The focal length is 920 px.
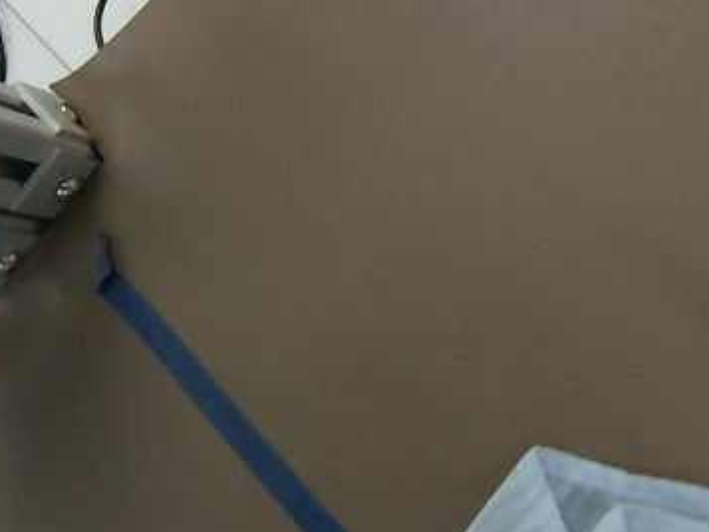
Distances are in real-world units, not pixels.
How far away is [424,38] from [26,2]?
0.28 m

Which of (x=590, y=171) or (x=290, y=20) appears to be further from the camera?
(x=290, y=20)

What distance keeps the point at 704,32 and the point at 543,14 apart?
4.6 cm

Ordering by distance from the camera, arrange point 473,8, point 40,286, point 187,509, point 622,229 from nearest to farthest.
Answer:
point 622,229
point 473,8
point 187,509
point 40,286

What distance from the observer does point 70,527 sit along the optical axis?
313 mm

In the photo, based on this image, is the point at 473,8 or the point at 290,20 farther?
the point at 290,20

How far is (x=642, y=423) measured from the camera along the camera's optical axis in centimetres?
25.0

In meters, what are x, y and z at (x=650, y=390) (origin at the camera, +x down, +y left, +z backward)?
(0.034, -0.080, -0.249)

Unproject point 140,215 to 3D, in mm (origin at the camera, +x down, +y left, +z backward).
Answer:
(-17, 72, -312)

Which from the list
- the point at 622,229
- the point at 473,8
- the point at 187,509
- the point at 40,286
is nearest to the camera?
the point at 622,229

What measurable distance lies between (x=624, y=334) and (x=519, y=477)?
0.05m

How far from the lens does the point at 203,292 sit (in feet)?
0.99

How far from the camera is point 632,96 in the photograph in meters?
0.26

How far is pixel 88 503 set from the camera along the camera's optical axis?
311 mm

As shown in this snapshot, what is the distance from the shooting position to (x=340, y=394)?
282mm

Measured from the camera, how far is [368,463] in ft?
0.91

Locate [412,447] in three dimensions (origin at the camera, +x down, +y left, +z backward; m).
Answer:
(0.053, -0.017, -0.273)

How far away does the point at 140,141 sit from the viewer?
1.031 feet

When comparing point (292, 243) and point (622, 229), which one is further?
point (292, 243)

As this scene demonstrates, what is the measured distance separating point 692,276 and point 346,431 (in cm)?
11.0

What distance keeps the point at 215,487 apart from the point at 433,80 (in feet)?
0.47

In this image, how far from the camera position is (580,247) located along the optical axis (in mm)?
259

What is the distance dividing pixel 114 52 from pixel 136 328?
0.10 metres
